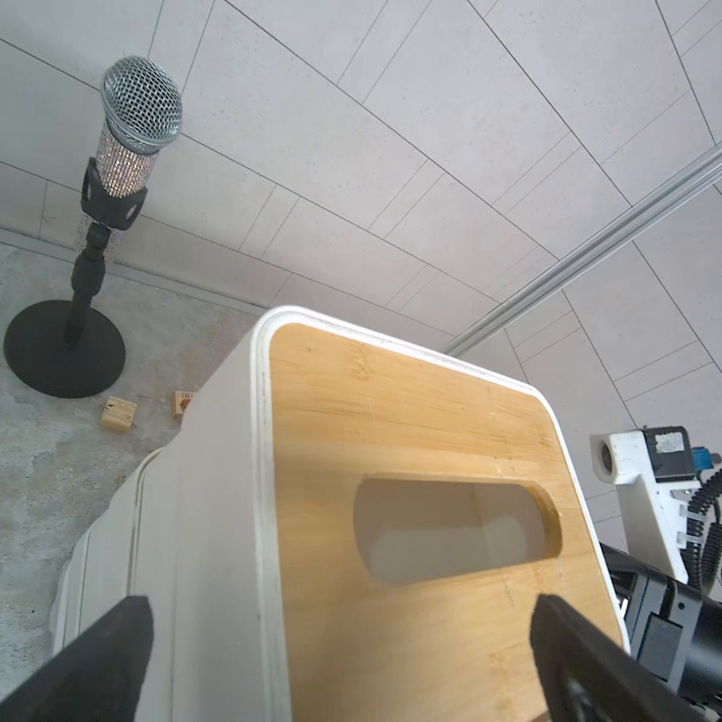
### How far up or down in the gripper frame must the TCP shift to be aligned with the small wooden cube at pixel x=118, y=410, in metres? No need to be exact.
0.14 m down

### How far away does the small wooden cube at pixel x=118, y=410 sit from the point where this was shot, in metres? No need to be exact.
0.45 m

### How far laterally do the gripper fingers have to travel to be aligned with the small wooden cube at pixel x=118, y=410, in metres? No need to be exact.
0.25 m left

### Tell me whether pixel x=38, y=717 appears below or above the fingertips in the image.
below

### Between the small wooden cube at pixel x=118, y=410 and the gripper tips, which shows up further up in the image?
the small wooden cube at pixel x=118, y=410

